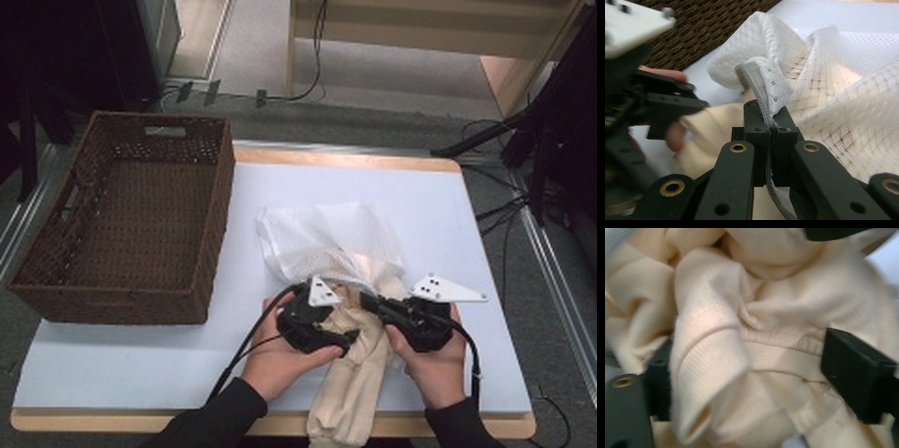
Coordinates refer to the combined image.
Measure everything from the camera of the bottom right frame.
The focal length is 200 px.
Input: Where along the depth axis is the spot at <702, 249>, counting from the camera?
Output: Roughly 85 millimetres.
Input: Would you say the spot at <866, 415> or the spot at <762, 328> is farther from the camera?
Output: The spot at <762, 328>.
Input: Depth estimate for the spot at <712, 388>, please.
Output: Roughly 64 millimetres.
Input: Distance of the spot at <723, 292> from the lens?
Output: Roughly 82 millimetres.
Input: In this picture, how far from the camera is the spot at <809, 357>?
Output: Roughly 99 millimetres.
Input: Please report the distance between the lens and the spot at <685, 277>.
Output: Roughly 81 millimetres.
